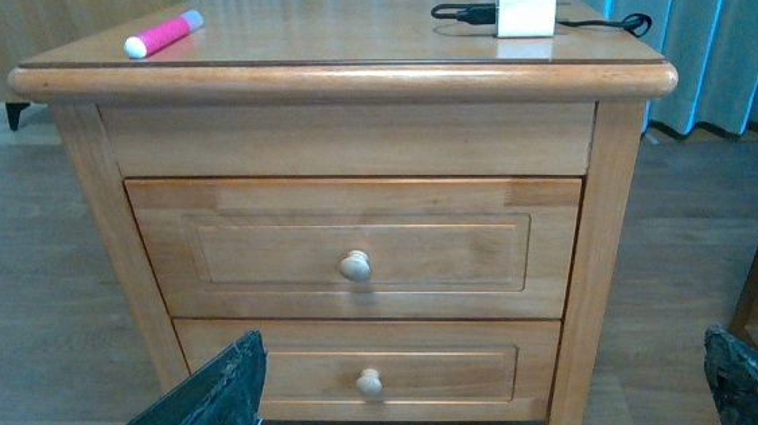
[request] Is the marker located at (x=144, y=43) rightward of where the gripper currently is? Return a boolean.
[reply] false
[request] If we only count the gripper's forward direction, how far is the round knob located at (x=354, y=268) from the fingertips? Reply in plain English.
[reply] It's 30 cm.
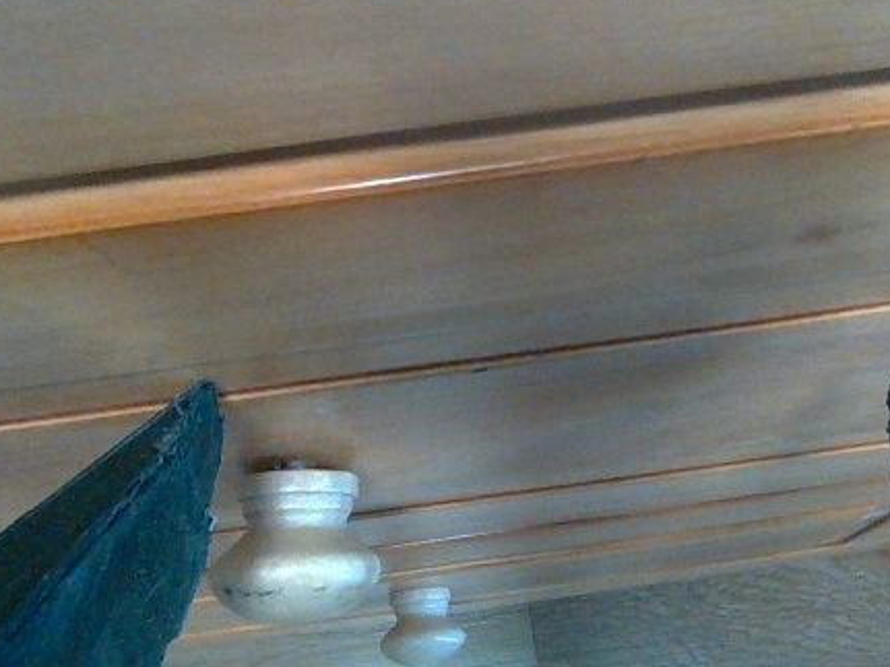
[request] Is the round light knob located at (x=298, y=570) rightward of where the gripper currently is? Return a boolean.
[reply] false
